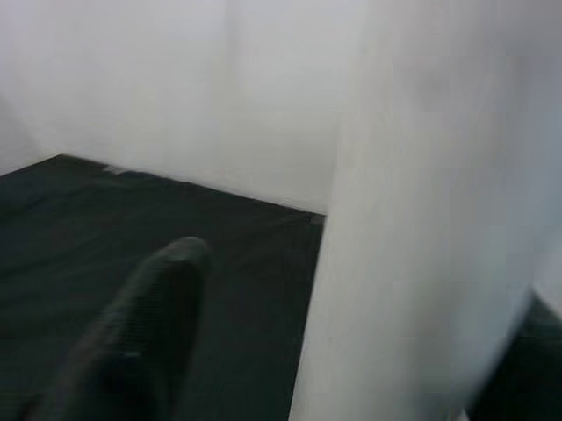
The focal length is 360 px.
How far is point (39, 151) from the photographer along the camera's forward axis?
827 millimetres

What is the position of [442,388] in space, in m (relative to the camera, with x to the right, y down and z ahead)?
(0.031, 0.037, 0.071)

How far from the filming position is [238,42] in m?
0.545

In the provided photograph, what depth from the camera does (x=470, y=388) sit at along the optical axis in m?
0.067

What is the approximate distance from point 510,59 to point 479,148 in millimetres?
35

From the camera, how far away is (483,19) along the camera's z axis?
5.49 inches

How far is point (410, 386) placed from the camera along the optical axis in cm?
7.1

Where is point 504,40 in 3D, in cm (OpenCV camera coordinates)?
(8.2, -6.2, 13.5)

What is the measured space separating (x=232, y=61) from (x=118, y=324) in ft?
1.845

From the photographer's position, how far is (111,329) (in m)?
0.062

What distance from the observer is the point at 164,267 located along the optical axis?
0.248 ft

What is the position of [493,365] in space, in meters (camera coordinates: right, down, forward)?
(0.038, 0.029, 0.065)

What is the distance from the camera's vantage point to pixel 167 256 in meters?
0.082

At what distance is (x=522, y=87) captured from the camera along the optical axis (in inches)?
5.15
